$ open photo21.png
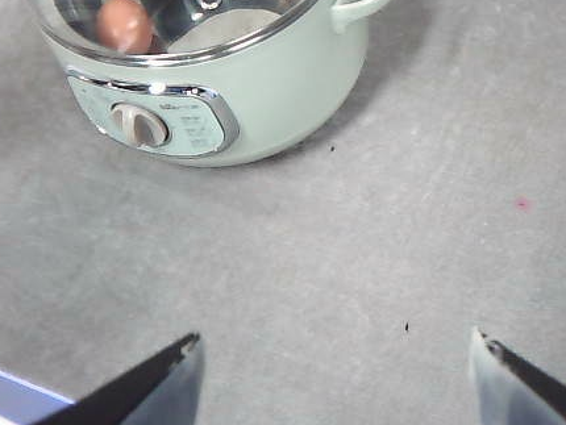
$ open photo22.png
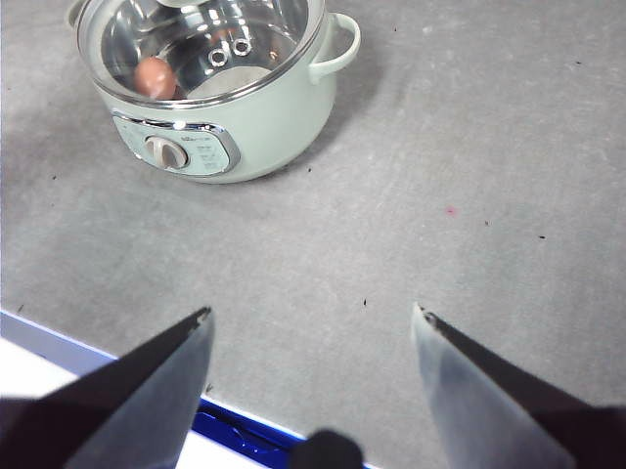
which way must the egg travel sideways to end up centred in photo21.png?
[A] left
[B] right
B
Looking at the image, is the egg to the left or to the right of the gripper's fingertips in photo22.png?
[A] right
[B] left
B
